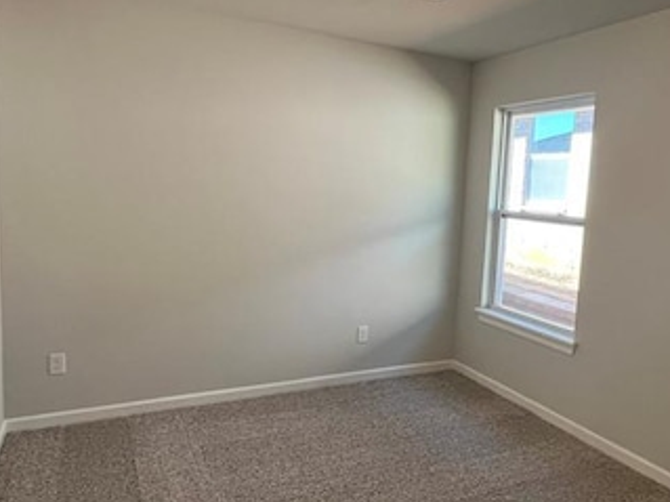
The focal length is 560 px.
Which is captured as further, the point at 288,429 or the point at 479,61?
the point at 479,61

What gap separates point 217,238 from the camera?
3435 mm

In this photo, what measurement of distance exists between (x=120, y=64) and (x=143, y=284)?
47.4 inches

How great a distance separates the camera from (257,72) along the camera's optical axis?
337 cm

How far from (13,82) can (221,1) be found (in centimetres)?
109

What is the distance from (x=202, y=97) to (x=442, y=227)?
6.16 feet

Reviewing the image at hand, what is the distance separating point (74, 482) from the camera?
267 cm

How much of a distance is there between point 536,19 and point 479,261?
1.70 metres

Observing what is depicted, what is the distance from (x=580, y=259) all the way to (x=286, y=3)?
7.03ft

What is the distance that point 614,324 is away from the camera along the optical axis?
2.89 m

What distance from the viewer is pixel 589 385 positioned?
9.97ft

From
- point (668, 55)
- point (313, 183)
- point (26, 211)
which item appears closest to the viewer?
point (668, 55)

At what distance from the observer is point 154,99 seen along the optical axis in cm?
318

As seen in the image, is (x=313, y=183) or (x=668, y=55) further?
(x=313, y=183)

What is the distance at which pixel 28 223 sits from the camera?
304cm

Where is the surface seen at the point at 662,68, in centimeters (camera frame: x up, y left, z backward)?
(90, -162, -260)

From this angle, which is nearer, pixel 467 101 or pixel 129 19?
pixel 129 19

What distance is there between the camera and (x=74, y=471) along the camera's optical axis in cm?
276

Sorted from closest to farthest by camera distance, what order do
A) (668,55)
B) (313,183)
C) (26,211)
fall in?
(668,55)
(26,211)
(313,183)

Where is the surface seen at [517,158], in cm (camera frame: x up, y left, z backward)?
(65, -128, -377)

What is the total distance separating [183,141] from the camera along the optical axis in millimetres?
3274

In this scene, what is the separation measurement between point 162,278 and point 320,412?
1224 millimetres

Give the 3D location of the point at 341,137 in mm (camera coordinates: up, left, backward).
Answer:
(739, -60, -3627)
